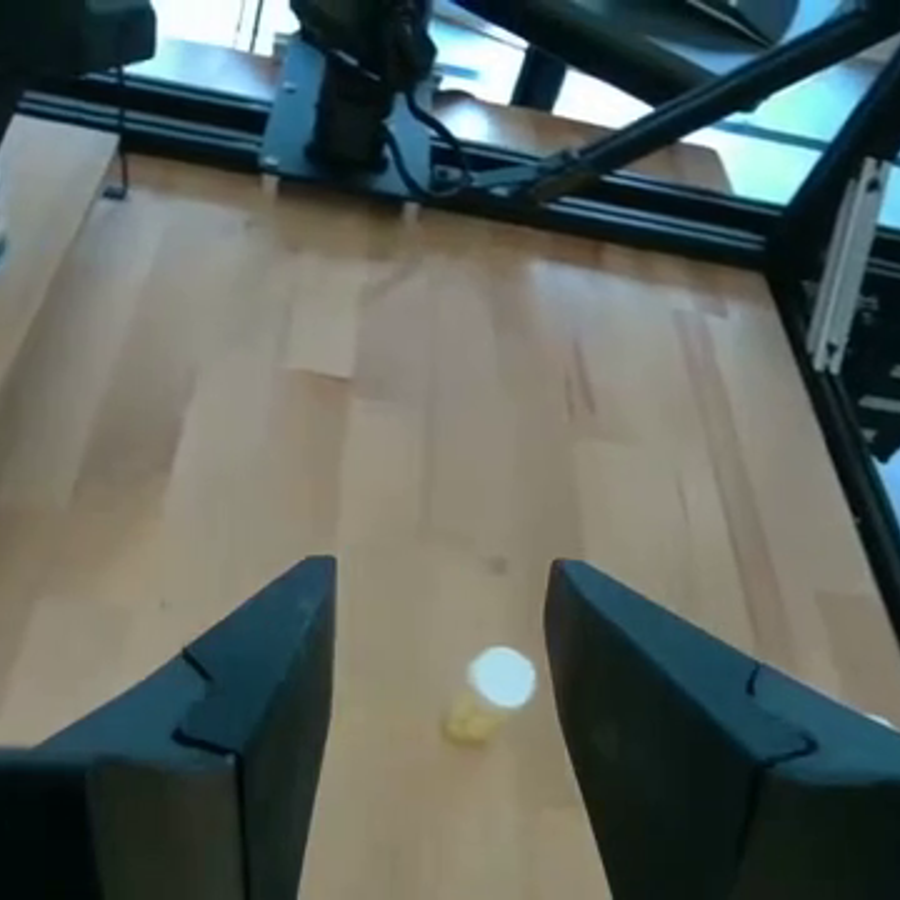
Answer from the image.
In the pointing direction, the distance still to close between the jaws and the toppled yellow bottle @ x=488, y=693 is 0.188 metres.
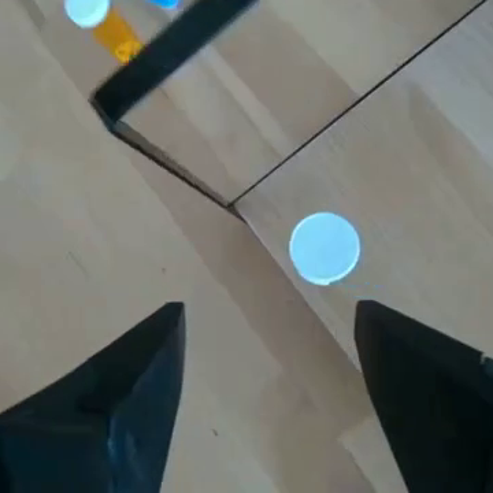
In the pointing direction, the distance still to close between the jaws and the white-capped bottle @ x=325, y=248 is 0.050 metres.
